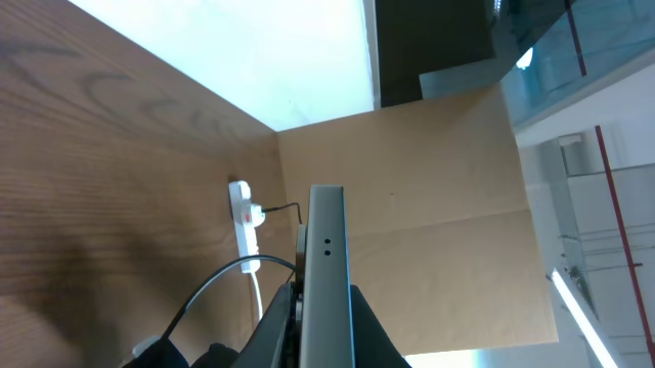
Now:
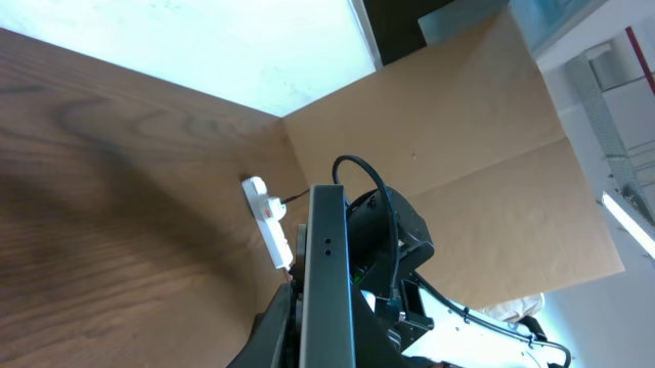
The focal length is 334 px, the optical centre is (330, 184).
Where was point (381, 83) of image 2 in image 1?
[375, 122]
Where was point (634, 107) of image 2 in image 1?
[591, 197]
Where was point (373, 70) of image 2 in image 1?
[371, 108]
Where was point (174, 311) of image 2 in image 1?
[144, 289]
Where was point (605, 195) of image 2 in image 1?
[555, 272]
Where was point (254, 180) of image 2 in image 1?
[241, 184]
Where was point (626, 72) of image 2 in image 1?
[590, 164]
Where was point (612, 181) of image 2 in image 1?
[563, 260]
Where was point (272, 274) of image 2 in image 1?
[237, 277]
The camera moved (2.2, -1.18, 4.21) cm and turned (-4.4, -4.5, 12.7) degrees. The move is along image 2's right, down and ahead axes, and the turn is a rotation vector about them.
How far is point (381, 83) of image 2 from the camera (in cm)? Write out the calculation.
In image 1: (375, 122)
Lens distortion: small
Corrected for the turn = (375, 122) rotated by (4.4, 4.5, -12.7) degrees = (385, 83)
Shift in x = 385 - 381 = 4 px, too small to triangulate
Depth by eye ≈ 107.1 cm
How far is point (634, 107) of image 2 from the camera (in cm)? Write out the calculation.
In image 1: (591, 197)
Lens distortion: small
Corrected for the turn = (591, 197) rotated by (4.4, 4.5, -12.7) degrees = (631, 106)
Shift in x = 631 - 634 = -3 px, too small to triangulate
Depth by eye ≈ 280.0 cm
